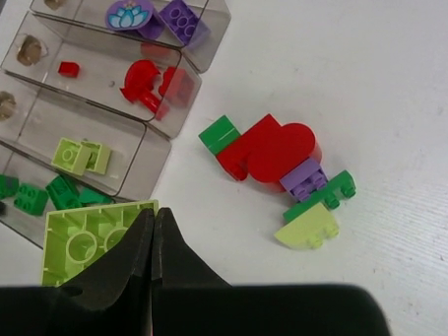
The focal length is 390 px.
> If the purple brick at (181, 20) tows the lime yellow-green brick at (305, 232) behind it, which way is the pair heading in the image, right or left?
left
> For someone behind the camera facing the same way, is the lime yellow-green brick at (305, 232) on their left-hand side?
no
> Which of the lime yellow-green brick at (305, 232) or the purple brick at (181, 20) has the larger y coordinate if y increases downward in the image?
the lime yellow-green brick
